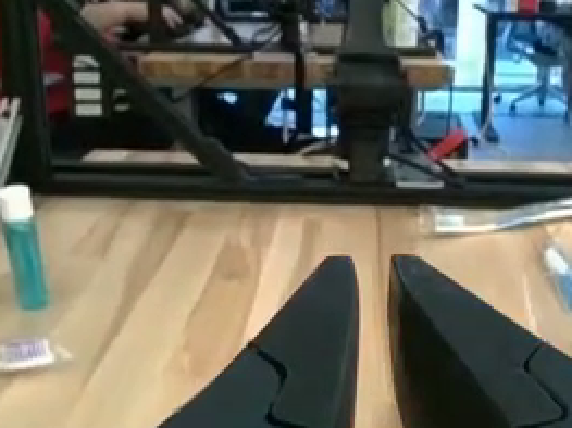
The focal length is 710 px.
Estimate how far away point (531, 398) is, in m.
0.064
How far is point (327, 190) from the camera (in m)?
0.749
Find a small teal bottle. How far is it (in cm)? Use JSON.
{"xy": [11, 198], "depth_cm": 49.3}
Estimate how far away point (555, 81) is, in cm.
451.9
